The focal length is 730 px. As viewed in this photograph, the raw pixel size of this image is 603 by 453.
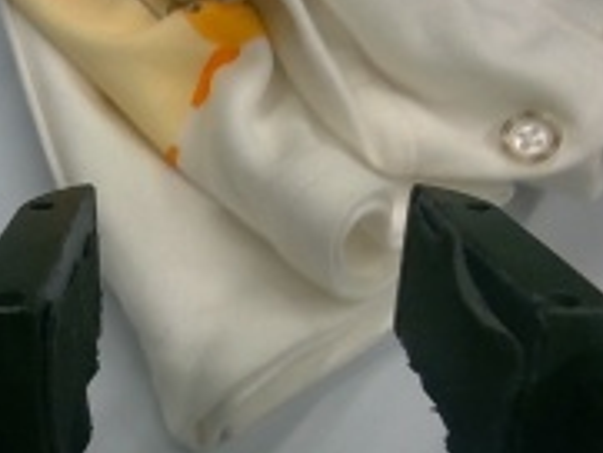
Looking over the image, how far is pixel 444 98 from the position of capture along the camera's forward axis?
0.17 metres

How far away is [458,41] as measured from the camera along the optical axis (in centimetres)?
16.5

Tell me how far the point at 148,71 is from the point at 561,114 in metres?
0.09

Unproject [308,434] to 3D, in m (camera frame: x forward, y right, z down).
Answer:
(0.157, 0.001, 0.046)

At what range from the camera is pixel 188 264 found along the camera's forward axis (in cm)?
15.4

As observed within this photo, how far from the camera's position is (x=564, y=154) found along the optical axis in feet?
0.55

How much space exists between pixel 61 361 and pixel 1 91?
0.435ft

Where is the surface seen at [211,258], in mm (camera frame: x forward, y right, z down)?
(157, -20, 7)

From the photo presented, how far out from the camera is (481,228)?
0.321 ft

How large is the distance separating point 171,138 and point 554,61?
87 mm

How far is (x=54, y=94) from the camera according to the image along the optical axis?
172mm

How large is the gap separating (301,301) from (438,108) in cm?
5.4

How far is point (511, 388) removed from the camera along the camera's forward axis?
82mm

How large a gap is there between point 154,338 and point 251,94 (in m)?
0.06

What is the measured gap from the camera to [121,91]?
169 mm

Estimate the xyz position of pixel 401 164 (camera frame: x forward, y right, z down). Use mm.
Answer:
(163, 21, -13)

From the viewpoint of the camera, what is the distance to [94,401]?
5.76 inches

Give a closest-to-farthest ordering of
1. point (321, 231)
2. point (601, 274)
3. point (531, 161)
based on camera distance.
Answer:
point (321, 231) → point (531, 161) → point (601, 274)

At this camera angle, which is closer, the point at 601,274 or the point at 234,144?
the point at 234,144

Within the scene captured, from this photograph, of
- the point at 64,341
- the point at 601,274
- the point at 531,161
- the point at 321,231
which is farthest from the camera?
the point at 601,274

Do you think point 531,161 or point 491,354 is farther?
point 531,161

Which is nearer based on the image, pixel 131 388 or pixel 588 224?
pixel 131 388

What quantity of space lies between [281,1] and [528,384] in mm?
114
